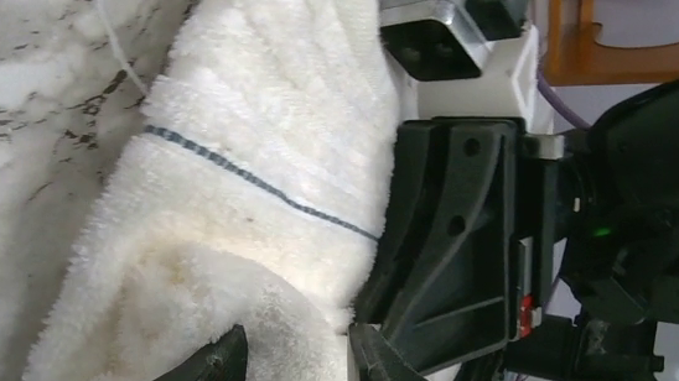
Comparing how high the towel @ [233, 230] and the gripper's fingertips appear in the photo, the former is higher.
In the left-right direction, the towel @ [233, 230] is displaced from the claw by 18 millimeters left.
